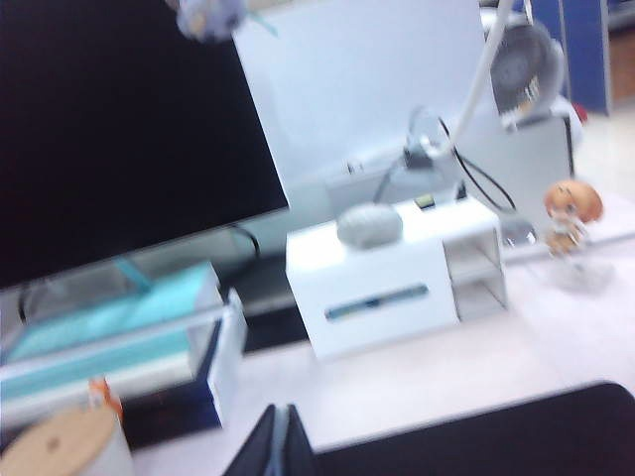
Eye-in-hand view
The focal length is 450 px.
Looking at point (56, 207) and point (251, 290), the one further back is point (251, 290).
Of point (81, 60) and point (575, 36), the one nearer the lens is point (81, 60).
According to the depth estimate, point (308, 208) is 69.4 cm from the camera.
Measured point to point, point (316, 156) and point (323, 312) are 35.7 cm apart.
